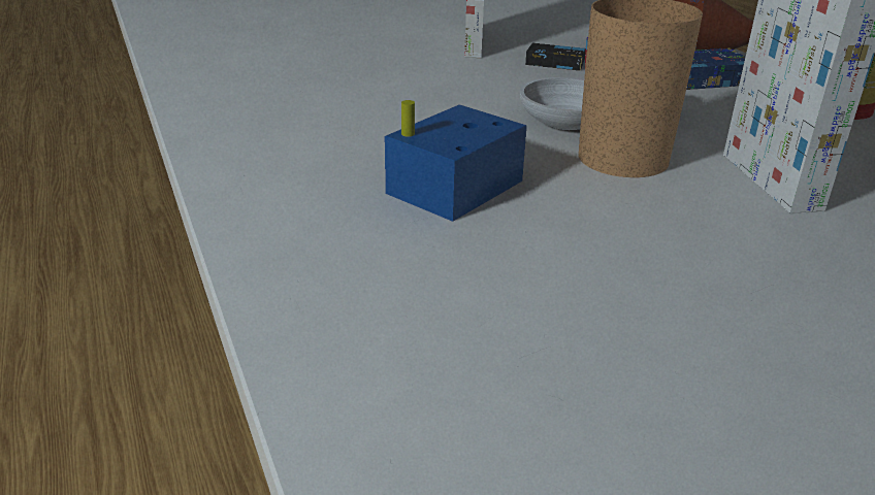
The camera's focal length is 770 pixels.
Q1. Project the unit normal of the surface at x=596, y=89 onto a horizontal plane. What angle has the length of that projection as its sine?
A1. 88 deg

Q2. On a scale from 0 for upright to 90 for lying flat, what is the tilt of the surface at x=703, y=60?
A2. 89 deg

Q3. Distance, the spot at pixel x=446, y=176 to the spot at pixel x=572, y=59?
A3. 37.2cm

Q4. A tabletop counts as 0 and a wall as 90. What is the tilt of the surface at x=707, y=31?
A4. 81 deg

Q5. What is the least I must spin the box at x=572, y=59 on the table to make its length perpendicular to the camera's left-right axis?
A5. 73 deg

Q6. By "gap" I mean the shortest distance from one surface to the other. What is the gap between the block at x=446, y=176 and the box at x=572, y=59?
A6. 26.7cm

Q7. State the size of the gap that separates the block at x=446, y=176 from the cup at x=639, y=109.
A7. 6.2cm

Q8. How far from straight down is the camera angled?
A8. 59 deg

